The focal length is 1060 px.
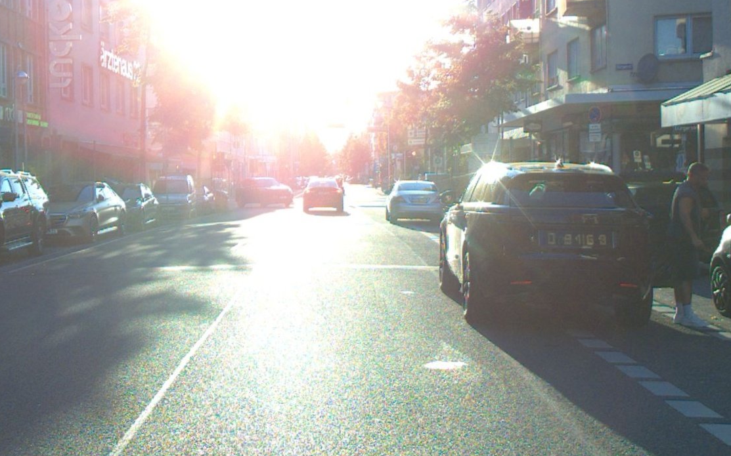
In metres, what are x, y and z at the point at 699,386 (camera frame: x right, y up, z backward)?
(2.50, -1.13, -8.28)

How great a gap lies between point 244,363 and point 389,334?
2221 mm

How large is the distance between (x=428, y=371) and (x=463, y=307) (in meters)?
4.24

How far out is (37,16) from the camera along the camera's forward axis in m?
36.5

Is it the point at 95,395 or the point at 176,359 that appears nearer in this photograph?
the point at 95,395

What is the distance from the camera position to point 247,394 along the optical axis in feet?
24.4

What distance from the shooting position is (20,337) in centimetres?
1036

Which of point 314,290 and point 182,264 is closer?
point 314,290

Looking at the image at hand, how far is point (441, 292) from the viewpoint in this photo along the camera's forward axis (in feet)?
46.2

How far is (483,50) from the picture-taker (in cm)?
3688

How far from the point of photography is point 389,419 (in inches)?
270

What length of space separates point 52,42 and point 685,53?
22.2 meters

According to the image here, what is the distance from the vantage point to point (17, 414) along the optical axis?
6.91 metres

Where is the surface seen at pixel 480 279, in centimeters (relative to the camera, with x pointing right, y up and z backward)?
(119, -51, -1127)

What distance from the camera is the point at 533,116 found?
44403mm

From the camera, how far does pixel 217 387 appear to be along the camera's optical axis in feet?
25.5

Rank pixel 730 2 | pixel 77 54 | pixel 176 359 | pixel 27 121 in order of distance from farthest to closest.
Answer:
pixel 77 54, pixel 27 121, pixel 730 2, pixel 176 359

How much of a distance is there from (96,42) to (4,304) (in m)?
34.6

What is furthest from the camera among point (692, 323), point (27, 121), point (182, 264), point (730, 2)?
point (27, 121)

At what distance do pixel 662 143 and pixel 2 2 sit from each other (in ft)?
72.3

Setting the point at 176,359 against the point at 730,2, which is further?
the point at 730,2

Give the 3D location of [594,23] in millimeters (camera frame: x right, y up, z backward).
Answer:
(8192, 7026, -38636)

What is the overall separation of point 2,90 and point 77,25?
10290mm
